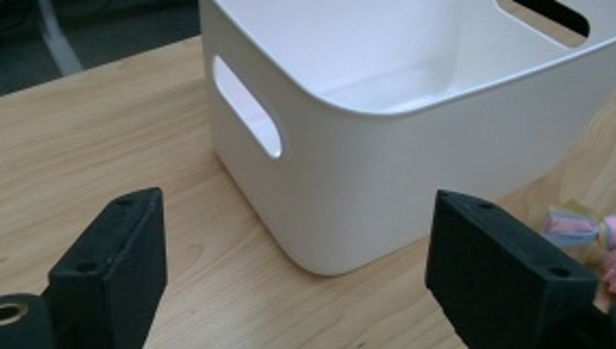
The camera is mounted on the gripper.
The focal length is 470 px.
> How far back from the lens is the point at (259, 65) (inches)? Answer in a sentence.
The camera sees the point at (259, 65) at a depth of 9.0 inches.
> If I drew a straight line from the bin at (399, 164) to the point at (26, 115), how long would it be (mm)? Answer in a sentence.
The distance from the bin at (399, 164) to the point at (26, 115) is 326 millimeters.
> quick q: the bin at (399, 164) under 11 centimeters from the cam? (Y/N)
N
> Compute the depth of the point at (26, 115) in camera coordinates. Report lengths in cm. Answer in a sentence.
The z-distance from the camera to the point at (26, 115) is 38.0 centimeters.
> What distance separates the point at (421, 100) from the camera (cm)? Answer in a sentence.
The point at (421, 100) appears at a camera distance of 45.0 centimeters.
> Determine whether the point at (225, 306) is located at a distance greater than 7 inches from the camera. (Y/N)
Y
